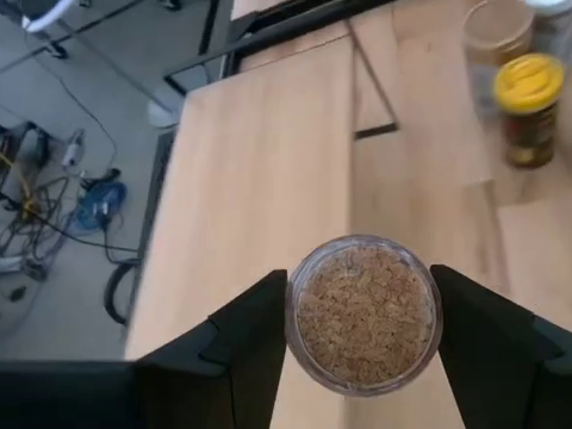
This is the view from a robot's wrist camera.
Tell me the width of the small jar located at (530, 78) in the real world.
4.7 centimetres.
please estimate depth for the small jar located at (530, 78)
29.8 centimetres.
